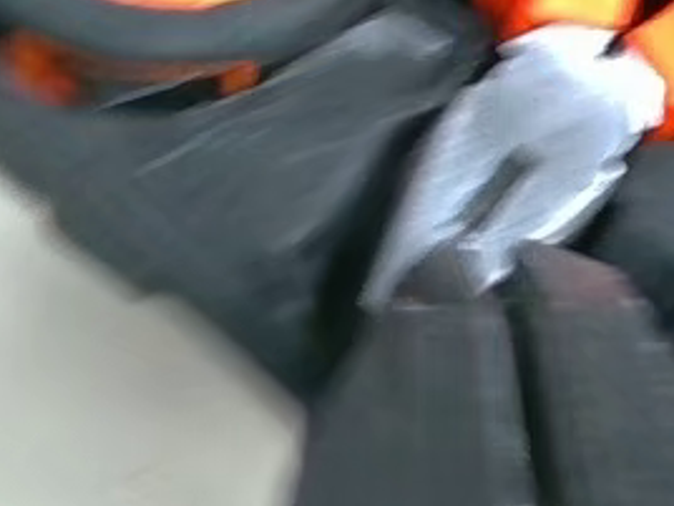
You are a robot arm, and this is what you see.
> If I'm looking through this camera, how far away is the surface at (466, 351)? [metres]
0.074 m
> How far is the surface at (549, 378) from where the picture was taken? [metres]
0.071 m
> Roughly how much farther back than the surface at (521, 424) is the surface at (587, 230)? [metres]
0.038 m
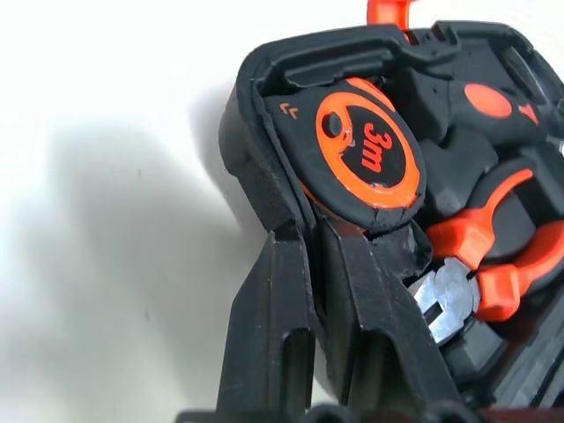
> If I'm looking through this camera, how far away is the surface at (85, 267)? [metres]
0.108 m
> How far is the surface at (370, 294) from where the picture was taken? [metres]
0.066 m
> Roughly how much farther back than the surface at (187, 392) is the surface at (119, 159)? [metres]
0.023 m
